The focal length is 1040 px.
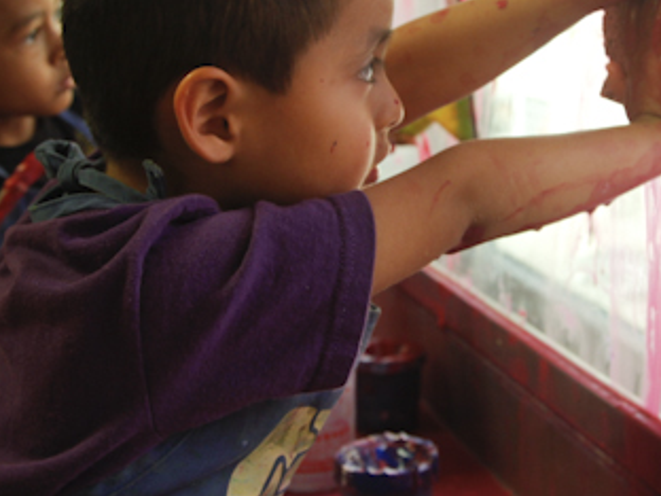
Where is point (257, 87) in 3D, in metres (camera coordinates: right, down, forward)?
(-0.05, -0.10, 0.65)

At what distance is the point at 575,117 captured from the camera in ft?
3.18

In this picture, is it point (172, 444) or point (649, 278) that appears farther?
point (649, 278)

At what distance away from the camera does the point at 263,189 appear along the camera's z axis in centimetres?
68

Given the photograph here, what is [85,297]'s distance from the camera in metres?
0.60

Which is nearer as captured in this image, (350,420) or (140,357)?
(140,357)

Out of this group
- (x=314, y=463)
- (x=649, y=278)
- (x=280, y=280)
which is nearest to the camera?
(x=280, y=280)

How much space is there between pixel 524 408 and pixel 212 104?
1.76 feet

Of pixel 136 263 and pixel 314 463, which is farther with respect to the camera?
pixel 314 463

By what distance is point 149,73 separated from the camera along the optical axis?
669 millimetres

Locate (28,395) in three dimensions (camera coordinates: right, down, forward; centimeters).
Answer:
(-18, 9, 64)

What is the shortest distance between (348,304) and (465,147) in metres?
0.15

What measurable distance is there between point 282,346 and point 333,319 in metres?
0.03

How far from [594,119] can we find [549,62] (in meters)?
0.11

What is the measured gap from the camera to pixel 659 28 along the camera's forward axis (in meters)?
0.72

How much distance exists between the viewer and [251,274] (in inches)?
22.6

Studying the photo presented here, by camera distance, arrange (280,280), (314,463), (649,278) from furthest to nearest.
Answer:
(314,463) > (649,278) > (280,280)

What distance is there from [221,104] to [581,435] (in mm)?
476

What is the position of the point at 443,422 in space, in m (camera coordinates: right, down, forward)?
(0.14, 0.22, 1.28)

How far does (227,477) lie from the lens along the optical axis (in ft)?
2.35

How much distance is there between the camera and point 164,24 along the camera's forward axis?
651 millimetres

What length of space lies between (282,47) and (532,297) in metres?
0.54

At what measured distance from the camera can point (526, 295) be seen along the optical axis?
1.11 metres
